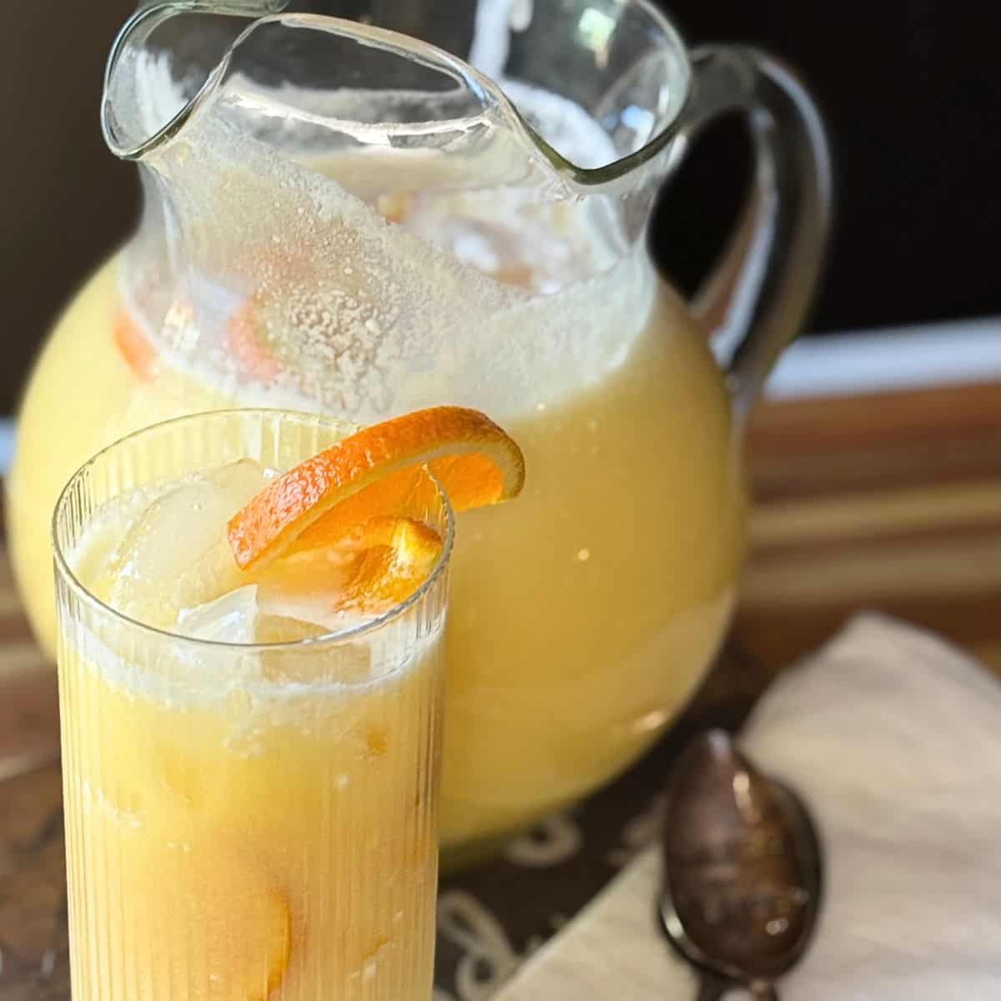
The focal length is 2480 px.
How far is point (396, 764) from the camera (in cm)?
48.8
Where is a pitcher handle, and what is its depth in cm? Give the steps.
Pixel: (769, 213)
Endpoints: (741, 417), (762, 54)
Span in the image = √((762 - 741)² + (417 - 54)²) = 364 px
Physical span ≈ 9.3 cm
Depth = focal length × physical span / span in the image = 2480 × 9.3 / 364 = 63.4 cm
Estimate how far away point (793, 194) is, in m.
0.630
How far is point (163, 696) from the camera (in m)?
0.464
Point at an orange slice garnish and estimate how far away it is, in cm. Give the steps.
Pixel: (382, 475)
Endpoints: (228, 529), (509, 436)
Span in the image = √((509 - 228)² + (529 - 436)²) = 296 px
Physical span ≈ 5.6 cm
Depth = focal length × physical span / span in the image = 2480 × 5.6 / 296 = 46.9 cm
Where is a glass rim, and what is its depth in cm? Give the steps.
Pixel: (223, 644)
Endpoints: (52, 530), (440, 577)
Span in the image = √((440 - 52)² + (577 - 530)²) = 391 px
Physical span ≈ 7.3 cm
Depth = focal length × physical span / span in the image = 2480 × 7.3 / 391 = 46.3 cm
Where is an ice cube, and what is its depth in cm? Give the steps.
Pixel: (184, 545)
Endpoints: (130, 614), (250, 460)
Span in the image = √((250 - 130)² + (614 - 460)²) = 195 px
Physical span ≈ 3.7 cm
Depth = focal length × physical span / span in the image = 2480 × 3.7 / 195 = 47.1 cm
